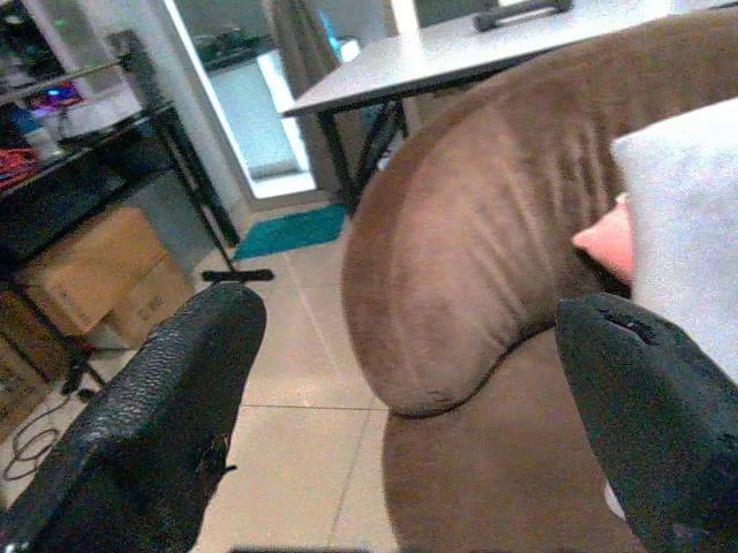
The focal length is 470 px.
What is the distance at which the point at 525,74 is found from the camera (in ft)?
2.204

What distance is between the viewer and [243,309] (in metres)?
0.089

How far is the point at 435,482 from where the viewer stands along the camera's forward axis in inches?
21.92

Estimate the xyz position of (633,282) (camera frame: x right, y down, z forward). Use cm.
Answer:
(26.0, 0.6, 47.1)

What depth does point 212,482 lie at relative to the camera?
7.5 cm

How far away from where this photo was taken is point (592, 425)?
0.090 m

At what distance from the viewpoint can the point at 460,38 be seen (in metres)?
1.016

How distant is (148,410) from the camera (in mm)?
60

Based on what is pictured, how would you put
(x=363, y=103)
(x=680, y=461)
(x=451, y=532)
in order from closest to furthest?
(x=680, y=461), (x=451, y=532), (x=363, y=103)

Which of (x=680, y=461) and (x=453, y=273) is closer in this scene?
(x=680, y=461)

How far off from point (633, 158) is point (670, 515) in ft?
1.678

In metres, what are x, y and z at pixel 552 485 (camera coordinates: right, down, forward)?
(0.187, 0.221, 0.494)

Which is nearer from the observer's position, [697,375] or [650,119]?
[697,375]

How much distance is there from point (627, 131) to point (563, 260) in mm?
189

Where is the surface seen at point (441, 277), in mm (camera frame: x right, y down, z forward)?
(82, 1, 589)

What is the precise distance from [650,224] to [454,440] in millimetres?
336

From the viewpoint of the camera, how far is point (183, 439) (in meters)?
0.066

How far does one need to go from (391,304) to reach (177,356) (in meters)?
0.500

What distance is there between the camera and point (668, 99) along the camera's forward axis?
0.601m

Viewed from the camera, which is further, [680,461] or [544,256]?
[544,256]

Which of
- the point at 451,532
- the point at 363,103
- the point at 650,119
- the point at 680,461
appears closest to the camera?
the point at 680,461

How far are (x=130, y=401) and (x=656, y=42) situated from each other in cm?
76.2
